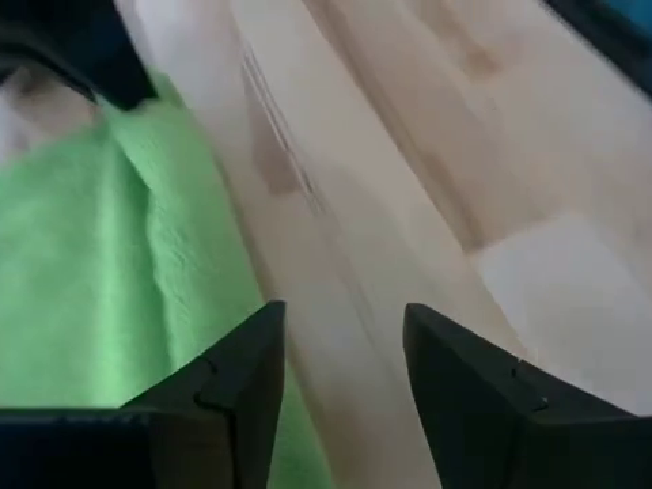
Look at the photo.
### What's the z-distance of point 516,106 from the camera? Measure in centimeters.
About 18.2 centimeters from the camera.

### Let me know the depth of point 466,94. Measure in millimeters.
Looks like 189 millimeters.

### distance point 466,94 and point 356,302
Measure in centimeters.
Just about 10.3 centimeters.

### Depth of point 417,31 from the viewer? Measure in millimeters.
210 millimeters or so.

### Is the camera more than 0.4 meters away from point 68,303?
No

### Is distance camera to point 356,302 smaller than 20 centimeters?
Yes

